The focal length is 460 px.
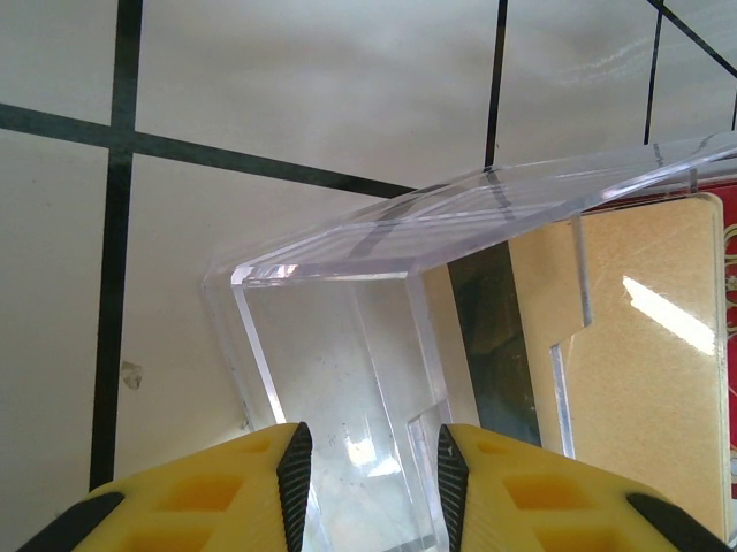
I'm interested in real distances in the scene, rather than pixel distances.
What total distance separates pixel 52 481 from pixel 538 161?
156 mm

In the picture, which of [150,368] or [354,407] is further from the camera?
[354,407]

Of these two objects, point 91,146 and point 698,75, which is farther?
point 698,75

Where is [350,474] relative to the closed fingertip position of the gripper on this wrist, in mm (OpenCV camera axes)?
(-5, 16, 24)

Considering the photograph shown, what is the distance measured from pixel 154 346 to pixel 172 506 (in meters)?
0.04

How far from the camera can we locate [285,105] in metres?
0.10

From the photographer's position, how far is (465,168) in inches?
5.28

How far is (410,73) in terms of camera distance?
0.12 meters

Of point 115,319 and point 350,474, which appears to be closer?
point 115,319

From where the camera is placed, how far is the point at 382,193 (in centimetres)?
11.8

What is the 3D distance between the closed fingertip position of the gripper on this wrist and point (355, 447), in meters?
0.03

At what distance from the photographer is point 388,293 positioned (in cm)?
11.5

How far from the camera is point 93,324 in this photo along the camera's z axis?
0.08 meters

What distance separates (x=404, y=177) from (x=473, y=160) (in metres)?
0.03

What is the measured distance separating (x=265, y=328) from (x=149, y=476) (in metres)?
0.04

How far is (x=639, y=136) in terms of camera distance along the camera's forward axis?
7.58 inches

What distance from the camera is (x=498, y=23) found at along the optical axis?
0.14 metres

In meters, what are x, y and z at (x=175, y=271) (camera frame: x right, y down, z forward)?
(-0.038, -0.001, 0.090)

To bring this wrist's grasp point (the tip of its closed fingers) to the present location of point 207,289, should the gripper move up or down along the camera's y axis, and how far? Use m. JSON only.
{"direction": "up", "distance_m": 0.032}

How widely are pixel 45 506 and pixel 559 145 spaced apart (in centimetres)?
17.3

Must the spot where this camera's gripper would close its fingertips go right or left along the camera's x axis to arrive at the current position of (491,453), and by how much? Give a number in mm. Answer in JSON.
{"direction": "right", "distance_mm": 19}

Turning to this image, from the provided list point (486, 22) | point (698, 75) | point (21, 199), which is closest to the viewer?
point (21, 199)

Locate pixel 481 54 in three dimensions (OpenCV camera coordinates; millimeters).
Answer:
(34, -67, 134)

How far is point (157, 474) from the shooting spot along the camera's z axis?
0.07m

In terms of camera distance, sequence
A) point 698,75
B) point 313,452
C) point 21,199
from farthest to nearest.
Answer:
point 698,75
point 313,452
point 21,199

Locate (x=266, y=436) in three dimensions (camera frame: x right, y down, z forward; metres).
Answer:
(-0.018, 0.029, 0.083)
